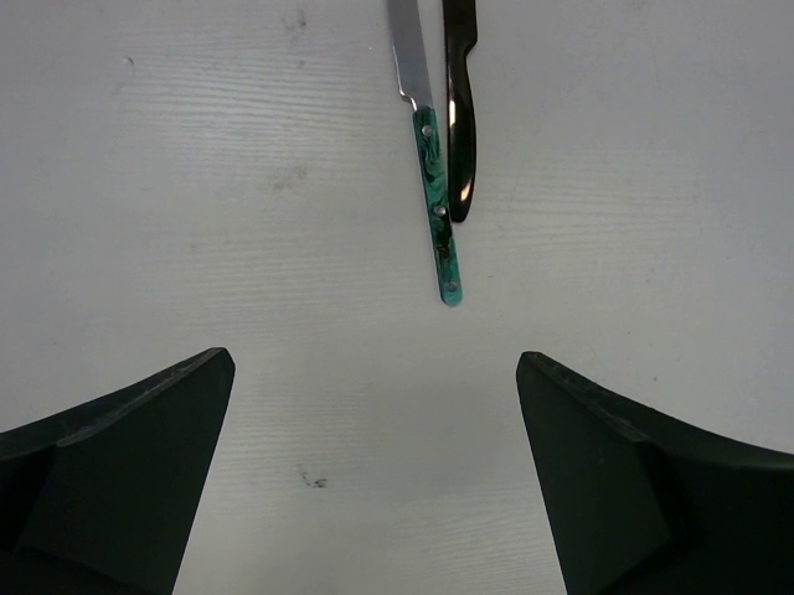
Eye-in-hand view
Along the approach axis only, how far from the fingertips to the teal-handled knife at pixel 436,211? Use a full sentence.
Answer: The teal-handled knife at pixel 436,211 lies ahead of the gripper tips, along the gripper axis, by 5.5 inches.
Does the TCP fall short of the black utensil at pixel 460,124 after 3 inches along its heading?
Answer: yep
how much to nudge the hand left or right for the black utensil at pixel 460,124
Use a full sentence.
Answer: Seen from the wrist camera, the black utensil at pixel 460,124 is offset from the fingertips by 1.7 inches to the right.
